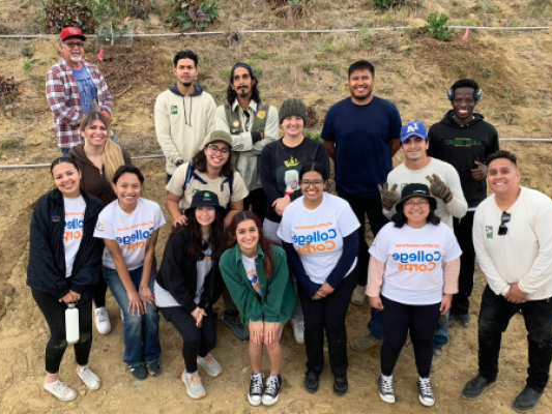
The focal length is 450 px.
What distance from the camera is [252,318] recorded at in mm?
3794

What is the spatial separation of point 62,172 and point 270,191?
5.93 ft

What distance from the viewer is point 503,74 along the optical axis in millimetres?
8146

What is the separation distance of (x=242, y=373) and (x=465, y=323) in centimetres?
243

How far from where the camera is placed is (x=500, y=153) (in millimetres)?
3462

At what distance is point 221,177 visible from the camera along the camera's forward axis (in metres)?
4.18

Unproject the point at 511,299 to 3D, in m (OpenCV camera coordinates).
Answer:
(1.83, 0.72, 3.55)

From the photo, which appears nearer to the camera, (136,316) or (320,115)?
(136,316)

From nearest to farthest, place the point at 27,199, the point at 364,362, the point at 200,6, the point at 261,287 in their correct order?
1. the point at 261,287
2. the point at 364,362
3. the point at 27,199
4. the point at 200,6

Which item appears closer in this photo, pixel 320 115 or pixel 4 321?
pixel 4 321

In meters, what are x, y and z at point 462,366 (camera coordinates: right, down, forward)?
(1.82, 1.56, 4.42)

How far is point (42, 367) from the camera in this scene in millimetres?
4418

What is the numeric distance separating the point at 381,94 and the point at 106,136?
5121mm

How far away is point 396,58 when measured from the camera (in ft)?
27.4

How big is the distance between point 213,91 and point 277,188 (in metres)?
3.95

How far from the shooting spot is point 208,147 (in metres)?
4.00

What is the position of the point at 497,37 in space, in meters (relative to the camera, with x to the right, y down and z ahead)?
(4.29, -3.28, 8.81)

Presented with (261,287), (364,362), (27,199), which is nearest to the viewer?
(261,287)

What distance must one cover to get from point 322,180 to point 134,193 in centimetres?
161

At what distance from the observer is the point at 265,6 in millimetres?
9482

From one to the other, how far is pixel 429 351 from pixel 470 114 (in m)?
2.21

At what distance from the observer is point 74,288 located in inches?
146

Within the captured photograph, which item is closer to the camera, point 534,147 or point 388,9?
point 534,147
